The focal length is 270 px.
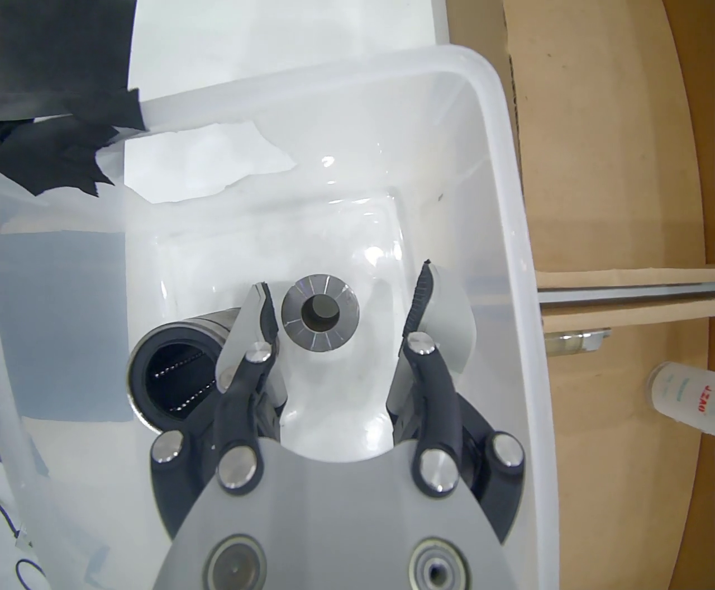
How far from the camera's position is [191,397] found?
131 mm

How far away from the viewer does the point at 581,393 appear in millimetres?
177

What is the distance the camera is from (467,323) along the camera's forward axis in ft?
0.313

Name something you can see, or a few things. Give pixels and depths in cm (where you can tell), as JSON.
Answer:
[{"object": "bearing", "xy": [168, 375], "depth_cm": 12.6}, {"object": "clear bin", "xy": [502, 139]}, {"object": "slotted metal sleeve", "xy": [320, 319], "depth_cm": 13.6}]

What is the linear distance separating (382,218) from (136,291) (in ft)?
0.571

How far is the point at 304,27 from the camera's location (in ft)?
0.581

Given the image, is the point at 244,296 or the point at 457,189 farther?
the point at 244,296

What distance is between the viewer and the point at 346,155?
132 mm

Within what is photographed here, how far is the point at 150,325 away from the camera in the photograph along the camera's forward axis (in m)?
0.180

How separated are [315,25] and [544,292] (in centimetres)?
22.5

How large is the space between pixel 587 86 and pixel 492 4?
0.119 m

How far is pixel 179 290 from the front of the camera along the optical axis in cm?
18.0

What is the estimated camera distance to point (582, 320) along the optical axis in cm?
11.1

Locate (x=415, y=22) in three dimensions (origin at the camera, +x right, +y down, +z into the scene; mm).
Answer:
(50, -186, 176)

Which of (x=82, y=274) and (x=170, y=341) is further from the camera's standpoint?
(x=82, y=274)

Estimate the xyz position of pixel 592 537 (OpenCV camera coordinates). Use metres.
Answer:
(0.193, 0.197, 0.178)

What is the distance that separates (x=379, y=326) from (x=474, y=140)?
12.2cm
